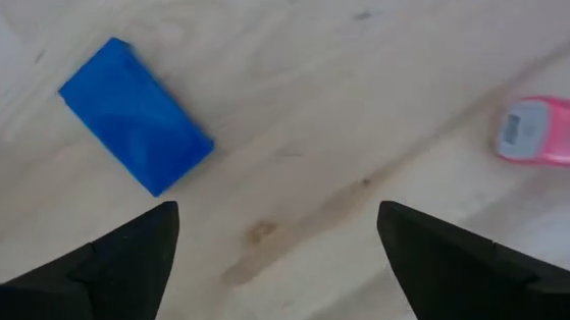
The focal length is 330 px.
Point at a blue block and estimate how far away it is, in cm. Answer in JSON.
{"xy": [113, 94], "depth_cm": 13.0}
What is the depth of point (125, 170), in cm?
15.4
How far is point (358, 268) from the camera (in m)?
0.159
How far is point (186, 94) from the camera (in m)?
0.148
